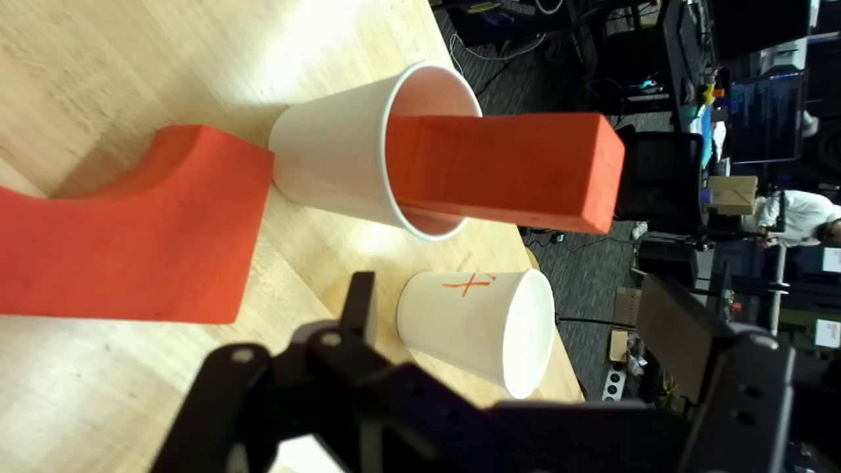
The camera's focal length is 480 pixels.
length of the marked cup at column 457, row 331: 107 millimeters
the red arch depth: 171 millimeters
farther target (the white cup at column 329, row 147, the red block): the white cup
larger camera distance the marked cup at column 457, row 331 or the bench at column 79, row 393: the marked cup
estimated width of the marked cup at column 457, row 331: 67 millimeters
